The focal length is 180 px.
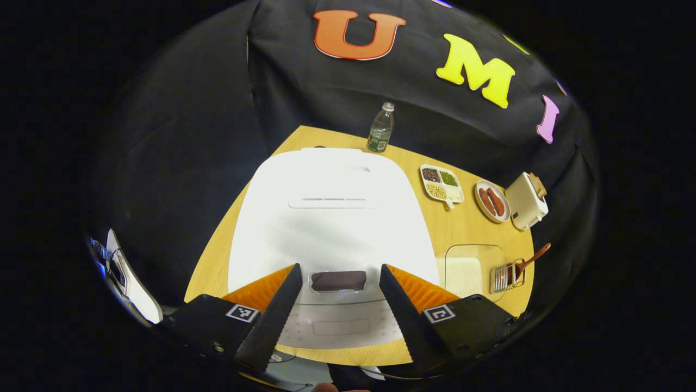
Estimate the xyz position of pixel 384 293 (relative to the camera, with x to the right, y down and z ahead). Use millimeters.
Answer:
(34, 98, 132)

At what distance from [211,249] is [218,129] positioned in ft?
1.633

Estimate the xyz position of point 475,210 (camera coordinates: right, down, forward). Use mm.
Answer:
(396, 47, 426)

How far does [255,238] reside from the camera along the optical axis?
16.5 centimetres

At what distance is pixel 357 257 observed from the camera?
16.9cm

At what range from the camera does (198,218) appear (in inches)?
21.25

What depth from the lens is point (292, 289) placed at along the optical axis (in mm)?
118

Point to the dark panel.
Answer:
(338, 281)

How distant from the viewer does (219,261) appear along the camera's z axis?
0.832 ft

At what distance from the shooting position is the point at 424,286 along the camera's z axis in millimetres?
105

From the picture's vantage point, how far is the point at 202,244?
0.579 m

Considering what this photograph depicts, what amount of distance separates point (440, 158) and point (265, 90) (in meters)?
0.799

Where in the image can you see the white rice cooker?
(331,218)

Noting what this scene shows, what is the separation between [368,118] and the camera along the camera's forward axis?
574mm

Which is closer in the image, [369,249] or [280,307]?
[280,307]

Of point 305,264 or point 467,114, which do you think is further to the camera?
point 467,114

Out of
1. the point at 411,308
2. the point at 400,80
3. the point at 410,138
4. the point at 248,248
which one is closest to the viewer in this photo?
the point at 411,308

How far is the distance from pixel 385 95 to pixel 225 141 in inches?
24.77

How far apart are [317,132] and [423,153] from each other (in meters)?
0.433
